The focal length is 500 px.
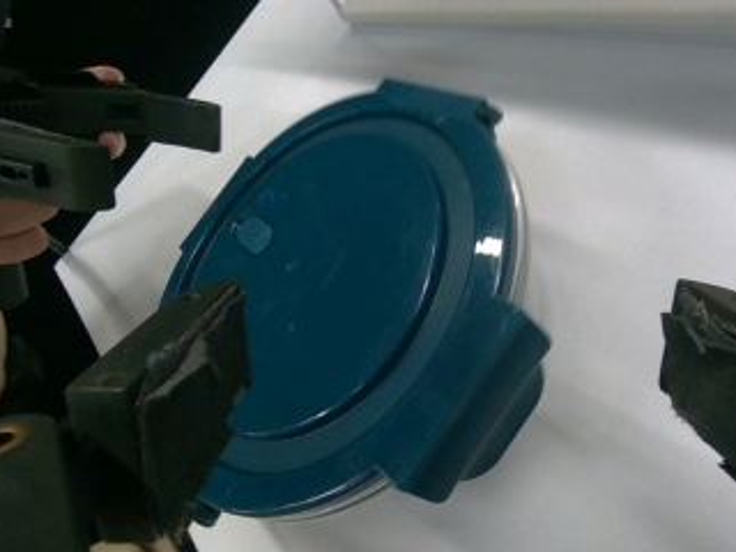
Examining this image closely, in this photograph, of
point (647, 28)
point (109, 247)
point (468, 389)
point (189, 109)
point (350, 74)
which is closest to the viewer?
point (468, 389)

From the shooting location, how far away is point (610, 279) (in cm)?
17.3

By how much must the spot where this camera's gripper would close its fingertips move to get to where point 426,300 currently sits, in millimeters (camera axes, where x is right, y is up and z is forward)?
(-3, 0, 22)

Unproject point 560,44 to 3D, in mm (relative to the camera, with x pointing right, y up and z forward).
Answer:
(94, 113, 235)

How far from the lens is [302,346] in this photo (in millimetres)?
152

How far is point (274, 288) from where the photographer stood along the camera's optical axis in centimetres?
17.1

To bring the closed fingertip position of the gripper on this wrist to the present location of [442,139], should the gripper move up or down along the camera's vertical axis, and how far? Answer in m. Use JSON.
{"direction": "up", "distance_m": 0.049}

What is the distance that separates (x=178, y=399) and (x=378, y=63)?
295mm

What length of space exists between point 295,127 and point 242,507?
13.8 cm

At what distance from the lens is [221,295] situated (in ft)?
0.29

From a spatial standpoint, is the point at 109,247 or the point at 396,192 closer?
the point at 396,192

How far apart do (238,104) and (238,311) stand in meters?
0.36

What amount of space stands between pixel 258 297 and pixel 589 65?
17.8 centimetres

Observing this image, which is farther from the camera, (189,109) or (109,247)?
(109,247)

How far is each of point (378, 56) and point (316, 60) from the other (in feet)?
0.21

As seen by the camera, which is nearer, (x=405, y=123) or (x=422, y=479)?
(x=422, y=479)

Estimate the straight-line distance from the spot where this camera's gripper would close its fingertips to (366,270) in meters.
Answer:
0.04

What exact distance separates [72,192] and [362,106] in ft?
0.34

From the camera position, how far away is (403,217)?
15.0cm

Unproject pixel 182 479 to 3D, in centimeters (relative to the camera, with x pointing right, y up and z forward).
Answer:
(-2.5, -2.8, 7.0)

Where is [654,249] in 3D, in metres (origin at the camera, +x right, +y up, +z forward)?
(0.101, 0.009, 0.168)

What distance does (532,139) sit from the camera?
8.71 inches

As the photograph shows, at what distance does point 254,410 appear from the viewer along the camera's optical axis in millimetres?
152

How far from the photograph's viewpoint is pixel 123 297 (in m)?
0.38

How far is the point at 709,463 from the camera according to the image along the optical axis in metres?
0.14

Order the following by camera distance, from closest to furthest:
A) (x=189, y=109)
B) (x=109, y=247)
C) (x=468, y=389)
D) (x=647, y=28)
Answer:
(x=468, y=389) < (x=647, y=28) < (x=189, y=109) < (x=109, y=247)

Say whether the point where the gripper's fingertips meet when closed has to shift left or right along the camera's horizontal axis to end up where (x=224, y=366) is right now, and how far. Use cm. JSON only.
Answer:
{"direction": "left", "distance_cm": 4.2}
